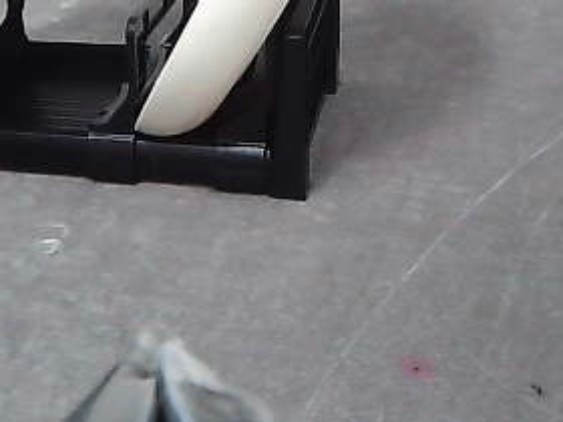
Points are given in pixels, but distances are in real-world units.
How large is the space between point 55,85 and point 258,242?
0.19m

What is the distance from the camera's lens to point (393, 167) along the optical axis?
41.8cm

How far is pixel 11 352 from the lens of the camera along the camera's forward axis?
1.042 ft

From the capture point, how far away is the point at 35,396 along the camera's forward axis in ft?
0.98

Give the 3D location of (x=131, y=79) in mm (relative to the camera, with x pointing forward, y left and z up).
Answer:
(418, 70, 62)

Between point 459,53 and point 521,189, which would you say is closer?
point 521,189

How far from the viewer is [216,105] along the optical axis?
374 mm

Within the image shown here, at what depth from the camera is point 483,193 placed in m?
0.40

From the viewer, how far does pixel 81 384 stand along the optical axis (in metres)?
0.30

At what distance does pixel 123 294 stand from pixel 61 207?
71 mm

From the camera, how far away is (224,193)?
0.40m

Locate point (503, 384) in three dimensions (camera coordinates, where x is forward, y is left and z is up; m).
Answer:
(0.305, -0.070, -0.056)

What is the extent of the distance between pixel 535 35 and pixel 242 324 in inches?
11.48

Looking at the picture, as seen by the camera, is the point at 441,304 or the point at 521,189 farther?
the point at 521,189

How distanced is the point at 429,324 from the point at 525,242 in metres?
0.06

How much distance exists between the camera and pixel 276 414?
29.3cm

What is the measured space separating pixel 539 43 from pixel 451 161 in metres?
0.14

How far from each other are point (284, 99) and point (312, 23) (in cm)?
3.4

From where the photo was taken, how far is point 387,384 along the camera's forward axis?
0.998ft

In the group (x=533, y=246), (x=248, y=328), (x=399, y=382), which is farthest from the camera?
(x=533, y=246)

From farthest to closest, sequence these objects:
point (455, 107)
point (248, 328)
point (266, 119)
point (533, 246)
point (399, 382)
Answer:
point (455, 107) → point (266, 119) → point (533, 246) → point (248, 328) → point (399, 382)

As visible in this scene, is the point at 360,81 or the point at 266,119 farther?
the point at 360,81

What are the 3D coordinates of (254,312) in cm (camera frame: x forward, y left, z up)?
(33.5, 1.0, -3.7)
